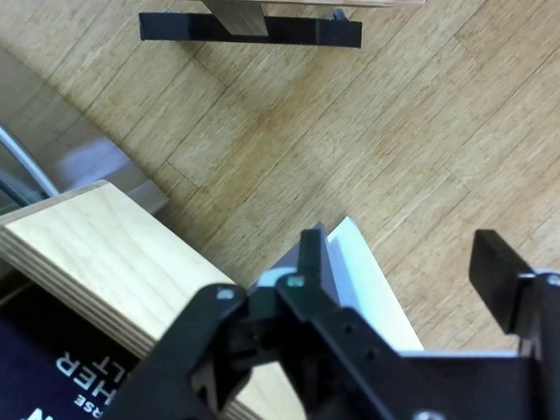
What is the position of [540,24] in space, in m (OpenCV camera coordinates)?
(0.844, -0.603, 1.361)

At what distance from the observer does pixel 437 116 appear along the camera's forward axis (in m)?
1.434

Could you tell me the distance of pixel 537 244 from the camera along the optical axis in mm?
1522

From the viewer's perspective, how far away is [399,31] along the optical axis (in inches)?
54.34

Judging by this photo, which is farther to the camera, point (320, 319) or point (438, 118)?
point (438, 118)

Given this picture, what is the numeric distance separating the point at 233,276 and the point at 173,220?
28.7 cm

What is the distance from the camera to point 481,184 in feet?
4.853

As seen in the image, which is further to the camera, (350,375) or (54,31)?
(54,31)

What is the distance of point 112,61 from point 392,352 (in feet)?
4.953

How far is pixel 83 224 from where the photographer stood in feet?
0.735

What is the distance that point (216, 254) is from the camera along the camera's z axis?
5.082 feet

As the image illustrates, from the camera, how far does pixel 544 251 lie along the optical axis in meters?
1.527

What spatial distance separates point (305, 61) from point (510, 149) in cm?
75.9

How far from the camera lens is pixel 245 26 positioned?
1.111 meters

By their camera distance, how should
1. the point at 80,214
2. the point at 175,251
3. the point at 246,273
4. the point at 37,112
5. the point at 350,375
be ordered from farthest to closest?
the point at 246,273, the point at 37,112, the point at 175,251, the point at 80,214, the point at 350,375

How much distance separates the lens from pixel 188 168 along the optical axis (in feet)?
4.826

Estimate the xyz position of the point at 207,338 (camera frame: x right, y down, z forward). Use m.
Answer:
(-0.017, 0.030, 0.102)

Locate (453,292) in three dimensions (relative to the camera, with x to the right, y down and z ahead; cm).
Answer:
(64.4, 30.7, 157.9)

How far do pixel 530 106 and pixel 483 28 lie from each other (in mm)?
307

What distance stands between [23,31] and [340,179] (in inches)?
42.33

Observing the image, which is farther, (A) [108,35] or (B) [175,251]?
(A) [108,35]

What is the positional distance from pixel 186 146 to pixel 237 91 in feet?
0.799

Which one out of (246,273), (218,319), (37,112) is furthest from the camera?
(246,273)
